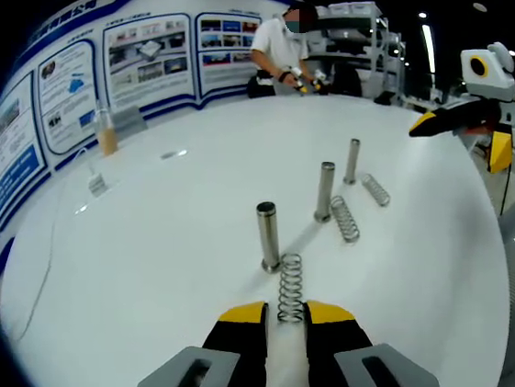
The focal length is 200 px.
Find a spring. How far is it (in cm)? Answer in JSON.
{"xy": [290, 280], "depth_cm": 13.7}
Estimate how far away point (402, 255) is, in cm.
14.9
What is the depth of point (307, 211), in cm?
20.0
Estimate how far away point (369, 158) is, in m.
0.310
